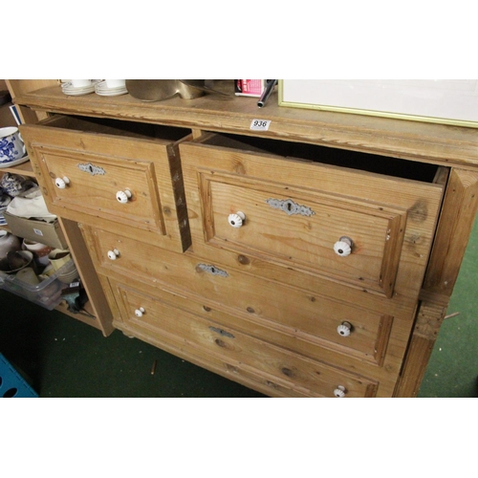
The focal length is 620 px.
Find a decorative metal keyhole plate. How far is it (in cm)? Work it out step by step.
Position in the image: (290, 206)
Opposite edges: (266, 200), (315, 213)
Size in pixels = sqrt((315 - 266)^2 + (213 - 200)^2) = 51 px
Physical size: about 9.7 cm
Distance = focal length * physical size / size in pixels = 620 * 9.7 / 51 = 117.9 cm
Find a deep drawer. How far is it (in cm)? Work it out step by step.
Position in the image: (258, 301)
Opposite edges: (89, 244), (404, 347)
Size in pixels = sqrt((404 - 89)^2 + (347 - 244)^2) = 331 px
Physical size: about 76.7 cm
Distance = focal length * physical size / size in pixels = 620 * 76.7 / 331 = 143.7 cm
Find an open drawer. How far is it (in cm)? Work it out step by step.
Position in the image: (312, 209)
Opposite edges: (185, 184), (432, 234)
Size in pixels = sqrt((432 - 185)^2 + (234 - 184)^2) = 252 px
Physical size: about 48.3 cm
Distance = focal length * physical size / size in pixels = 620 * 48.3 / 252 = 118.8 cm
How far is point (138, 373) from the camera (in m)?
1.80
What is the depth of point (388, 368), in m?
1.34
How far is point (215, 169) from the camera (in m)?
1.22
